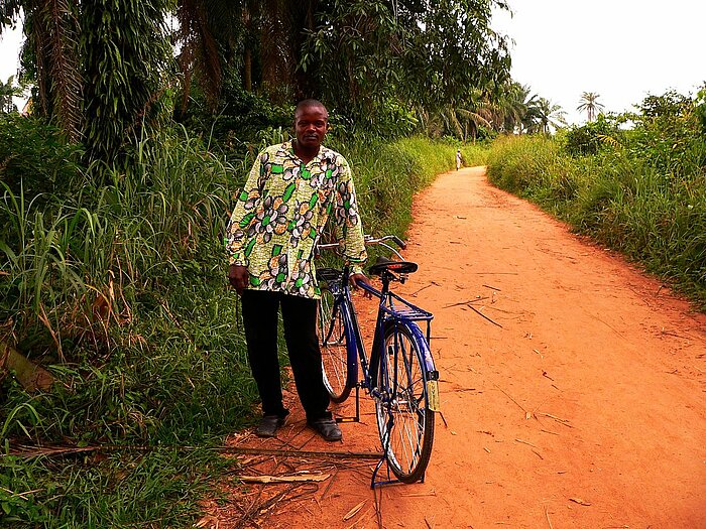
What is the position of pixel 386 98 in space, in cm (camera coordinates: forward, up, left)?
(858, 248, -50)

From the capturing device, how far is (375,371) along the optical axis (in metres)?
3.14

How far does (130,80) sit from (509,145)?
53.9ft

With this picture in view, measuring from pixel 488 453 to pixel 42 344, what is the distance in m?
2.63

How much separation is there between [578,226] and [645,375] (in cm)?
530

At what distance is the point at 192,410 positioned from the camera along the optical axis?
338cm

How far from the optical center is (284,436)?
11.1ft

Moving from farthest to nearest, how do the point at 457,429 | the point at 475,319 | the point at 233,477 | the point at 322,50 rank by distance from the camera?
1. the point at 322,50
2. the point at 475,319
3. the point at 457,429
4. the point at 233,477

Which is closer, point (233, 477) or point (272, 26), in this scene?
point (233, 477)

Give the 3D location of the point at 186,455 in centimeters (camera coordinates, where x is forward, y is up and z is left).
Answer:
(303, -101, 88)

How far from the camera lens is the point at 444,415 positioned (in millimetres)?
3648

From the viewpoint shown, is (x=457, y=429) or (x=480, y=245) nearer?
(x=457, y=429)

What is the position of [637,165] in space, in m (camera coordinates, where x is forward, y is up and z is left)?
(8.80, 1.51, -4.36)

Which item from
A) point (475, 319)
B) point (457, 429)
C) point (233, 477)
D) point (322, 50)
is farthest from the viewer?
point (322, 50)

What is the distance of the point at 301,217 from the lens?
119 inches

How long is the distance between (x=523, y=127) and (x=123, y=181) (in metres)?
52.0

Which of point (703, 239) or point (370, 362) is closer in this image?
point (370, 362)

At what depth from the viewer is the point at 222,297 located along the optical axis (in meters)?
4.57

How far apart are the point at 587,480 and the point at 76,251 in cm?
330

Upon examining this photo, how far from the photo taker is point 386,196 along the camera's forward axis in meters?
9.88

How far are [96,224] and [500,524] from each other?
3.05 m

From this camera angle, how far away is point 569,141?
1354 centimetres

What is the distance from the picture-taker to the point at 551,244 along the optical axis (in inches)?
334
